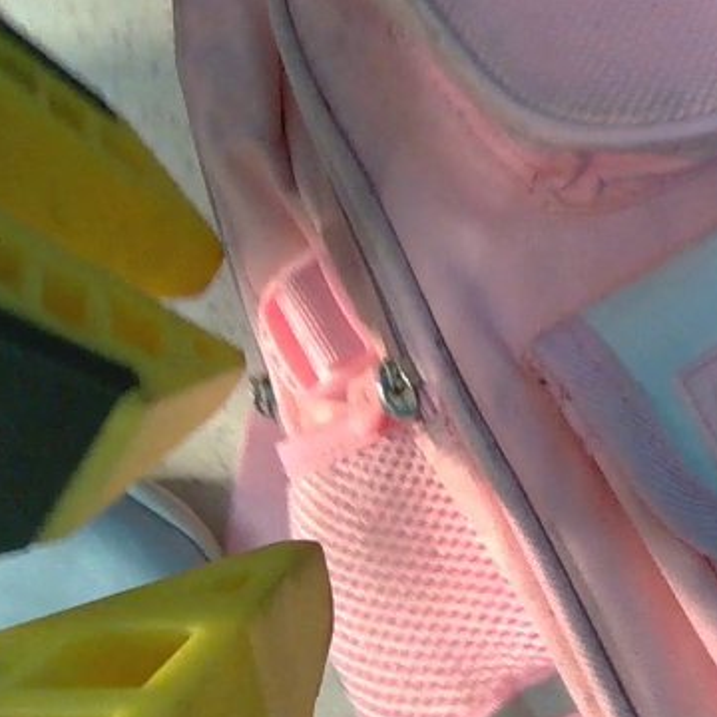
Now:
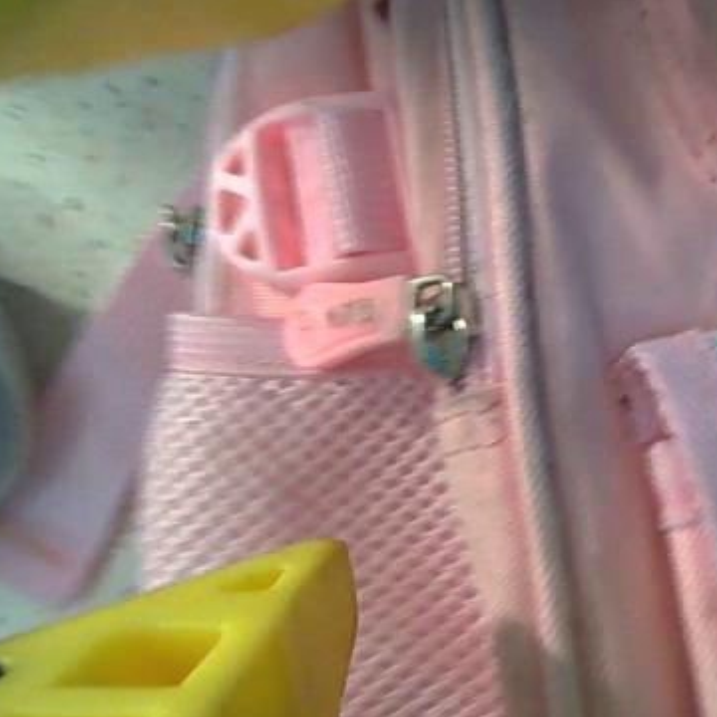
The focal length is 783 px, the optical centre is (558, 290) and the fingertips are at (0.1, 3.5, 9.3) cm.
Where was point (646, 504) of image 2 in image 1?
[574, 441]
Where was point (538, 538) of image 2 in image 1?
[501, 495]
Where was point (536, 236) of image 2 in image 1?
[430, 300]
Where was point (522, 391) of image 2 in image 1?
[456, 406]
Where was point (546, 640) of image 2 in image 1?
[532, 560]
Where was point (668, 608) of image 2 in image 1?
[611, 505]
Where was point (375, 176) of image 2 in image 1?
[329, 307]
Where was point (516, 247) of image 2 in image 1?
[421, 313]
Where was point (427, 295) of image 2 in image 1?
[379, 370]
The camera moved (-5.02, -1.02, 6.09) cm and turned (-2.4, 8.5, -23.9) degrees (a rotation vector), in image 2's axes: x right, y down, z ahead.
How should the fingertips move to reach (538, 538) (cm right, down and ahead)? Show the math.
Match in image 1: (501, 495)
Lens distortion: small
Without the rotation = (501, 495) rotated by (2.4, -8.5, 23.9) degrees = (313, 401)
Shift in x = 313 - 538 = -225 px
Pixels from centre = 313 - 558 = -245 px
Depth = (focal length * move right - pixels from centre * move ahead) / shift = (783 * (-5.02) - (-245) * 6.09) / (-225) = (-3930.66 - (-1492.05)) / (-225) = -2438.61 / (-225) = 10.8 cm
Right of the camera = (x - centre x) * depth / focal length = (538 - 558) * 10.8 / 783 = -0.3 cm
Down from the camera = (y - centre y) * depth / focal length = (538 - 290) * 10.8 / 783 = 3.4 cm
From the fingertips = (right, down, depth) - fingertips = (-0.3, 3.4, 10.8) - (0.1, 3.5, 9.3) = (-0.4, -0.1, 1.5) cm
Is that point where the fingertips would close? maybe
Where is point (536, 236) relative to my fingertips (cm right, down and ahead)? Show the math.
Match in image 1: (430, 300)
Lens distortion: small
Without the rotation = (430, 300) rotated by (2.4, -8.5, 23.9) degrees = (324, 189)
Shift in x = 324 - 536 = -212 px
Pixels from centre = 324 - 558 = -234 px
Depth = (focal length * move right - pixels from centre * move ahead) / shift = (783 * (-5.02) - (-234) * 6.09) / (-212) = (-3930.66 - (-1425.06)) / (-212) = -2505.6 / (-212) = 11.8 cm
Right of the camera = (x - centre x) * depth / focal length = (536 - 558) * 11.8 / 783 = -0.3 cm
Down from the camera = (y - centre y) * depth / focal length = (236 - 290) * 11.8 / 783 = -0.8 cm
From the fingertips = (right, down, depth) - fingertips = (-0.3, -0.8, 11.8) - (0.1, 3.5, 9.3) = (-0.4, -4.3, 2.5) cm
Is that point where the fingertips would close? no
